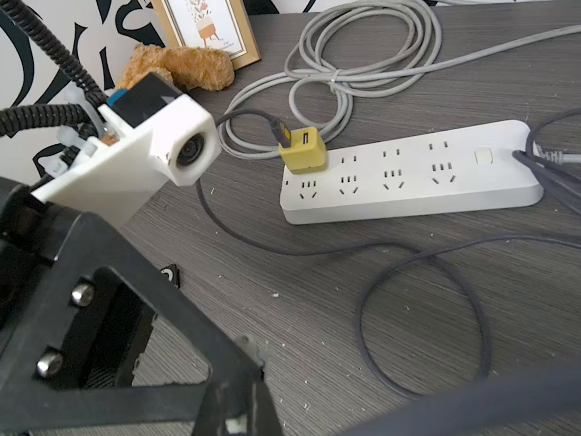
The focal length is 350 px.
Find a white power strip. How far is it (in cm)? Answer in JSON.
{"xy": [410, 183], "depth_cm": 33.1}
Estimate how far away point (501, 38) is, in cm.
41.8
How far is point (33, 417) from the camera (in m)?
0.106
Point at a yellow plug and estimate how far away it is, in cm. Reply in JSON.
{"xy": [302, 150], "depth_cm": 34.9}
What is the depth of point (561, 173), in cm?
30.6
